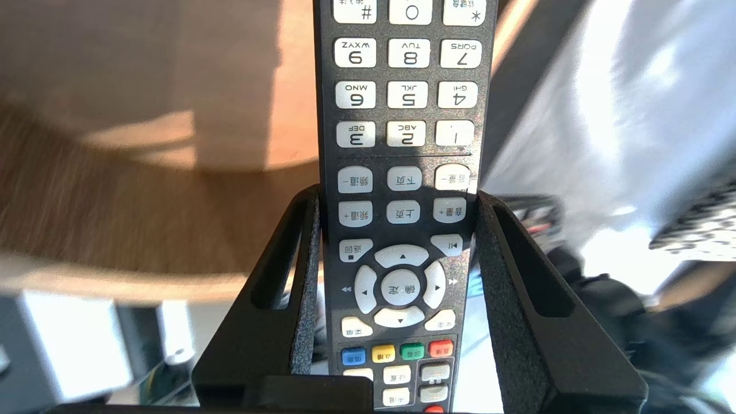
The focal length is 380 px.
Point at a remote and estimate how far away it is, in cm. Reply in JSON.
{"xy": [402, 132], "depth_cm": 11.6}
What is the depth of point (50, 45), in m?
0.19
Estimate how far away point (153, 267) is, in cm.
19.6
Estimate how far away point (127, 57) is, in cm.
21.0
